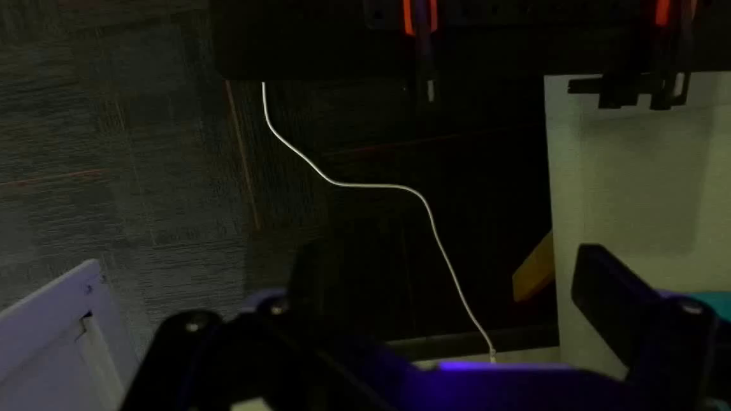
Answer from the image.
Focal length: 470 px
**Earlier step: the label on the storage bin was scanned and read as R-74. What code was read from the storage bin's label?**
R-74

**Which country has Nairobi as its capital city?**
Nairobi is the capital city of Kenya.

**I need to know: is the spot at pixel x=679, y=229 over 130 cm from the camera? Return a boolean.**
False

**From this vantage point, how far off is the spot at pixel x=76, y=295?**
38.1 cm.

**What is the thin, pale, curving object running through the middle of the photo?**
A white cable or cord

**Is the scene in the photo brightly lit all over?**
No, much of the scene is dark.

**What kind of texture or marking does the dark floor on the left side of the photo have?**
It has a streaky, carpet-like texture with a few thin reddish lines.

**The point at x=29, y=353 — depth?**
32.6 cm.

